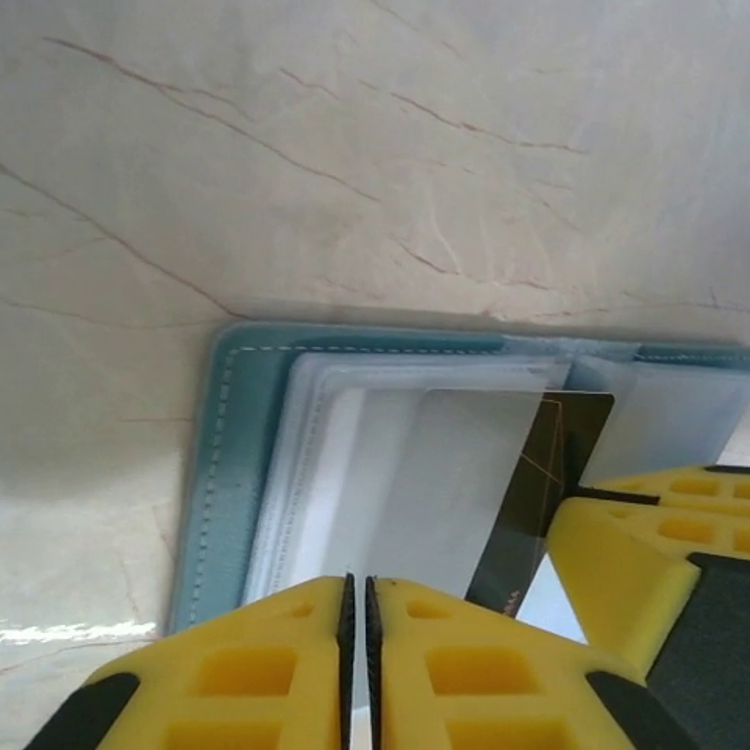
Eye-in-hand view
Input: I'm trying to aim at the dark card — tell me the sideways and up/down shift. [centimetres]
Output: 4.6 cm to the right and 0.4 cm up
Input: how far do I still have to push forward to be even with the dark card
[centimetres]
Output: 4.9 cm
